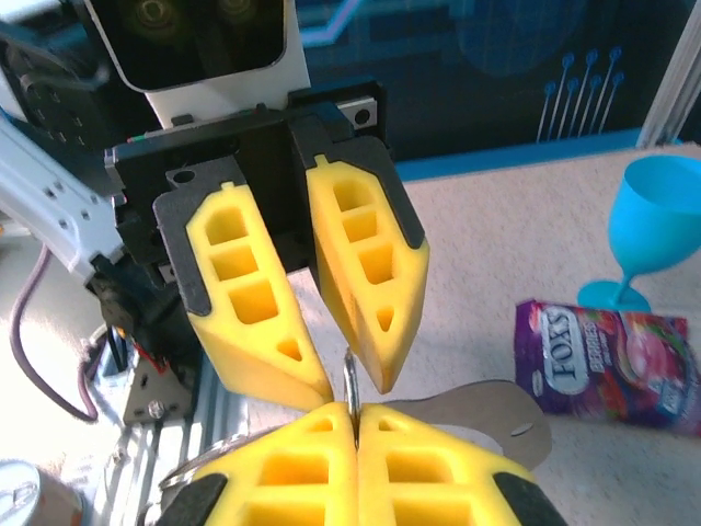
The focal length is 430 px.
Is it false that the purple candy bag seen at 613,368 sits right of the photo's centre?
no
The purple candy bag seen at 613,368 lands on which side, left or right, if the image is flipped side-to-side?
left
